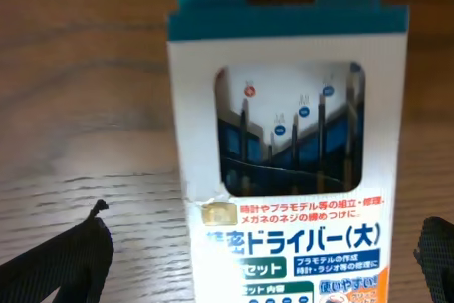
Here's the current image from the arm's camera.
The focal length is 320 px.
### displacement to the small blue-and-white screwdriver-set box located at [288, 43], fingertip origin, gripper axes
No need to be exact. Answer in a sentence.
Relative to the gripper's fingertips, the small blue-and-white screwdriver-set box located at [288, 43] is positioned 0 in right, 2 in up and 1 in forward.

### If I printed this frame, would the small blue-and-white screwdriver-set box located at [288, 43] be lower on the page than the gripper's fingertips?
No.

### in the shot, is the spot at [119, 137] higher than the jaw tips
Yes.

